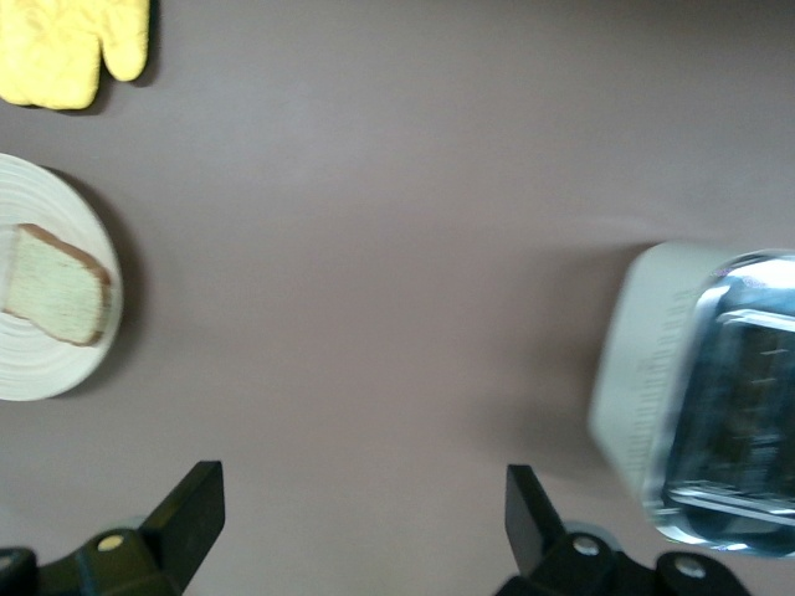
Prompt: Say how far the tool tip is from the toaster at pixel (x=695, y=397). Report lengths in centimetres.
Response: 32.3

